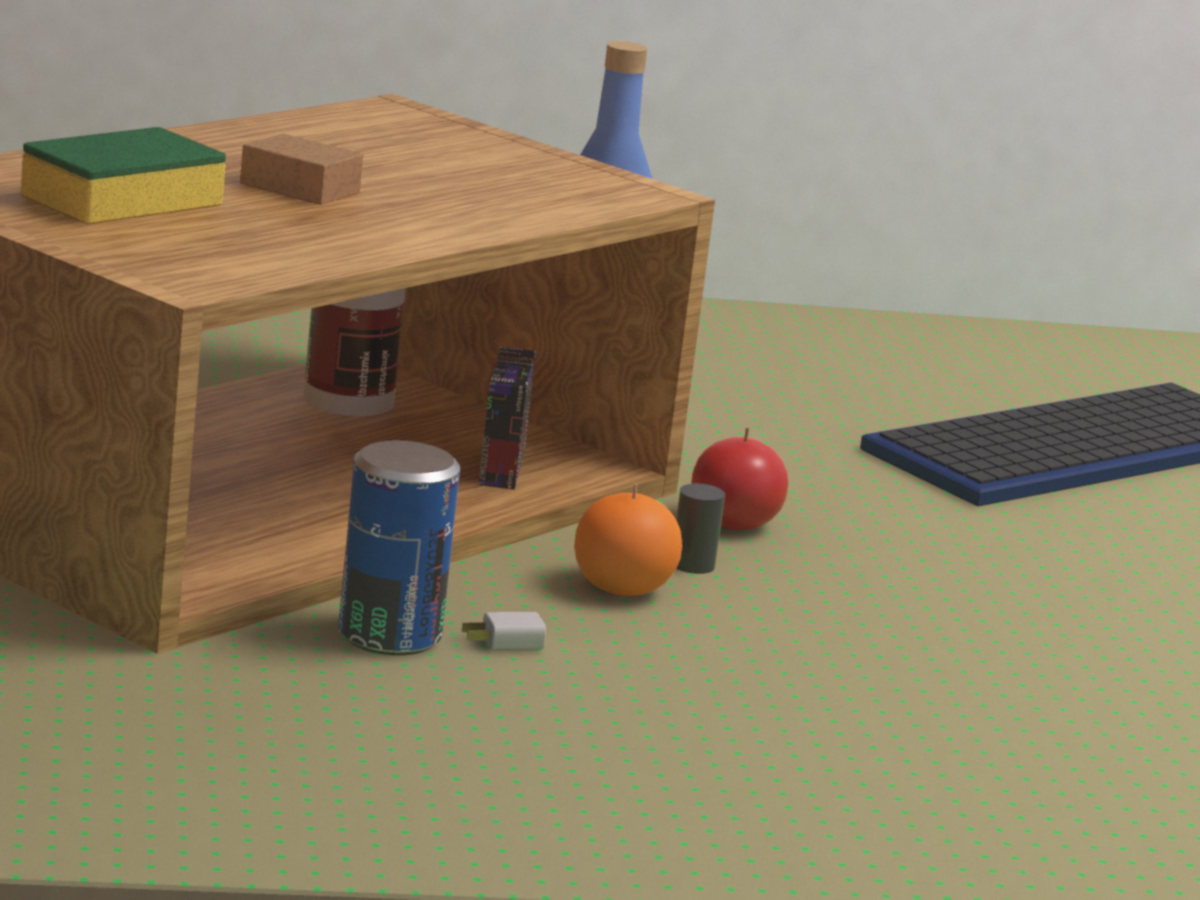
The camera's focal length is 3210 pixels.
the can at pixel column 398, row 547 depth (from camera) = 6.5 feet
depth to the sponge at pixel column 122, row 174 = 6.7 feet
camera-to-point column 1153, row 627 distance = 7.2 feet
